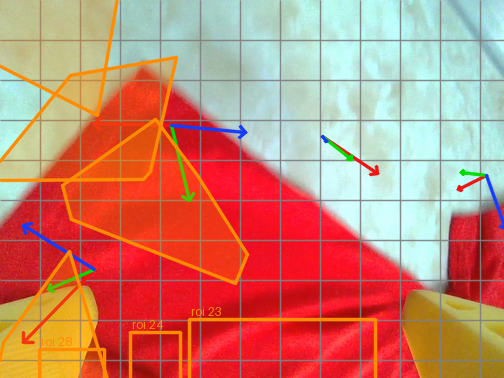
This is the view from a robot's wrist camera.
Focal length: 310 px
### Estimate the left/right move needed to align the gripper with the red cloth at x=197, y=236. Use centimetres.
3.7 cm left

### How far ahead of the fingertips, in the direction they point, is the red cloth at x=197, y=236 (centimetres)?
11.5 cm

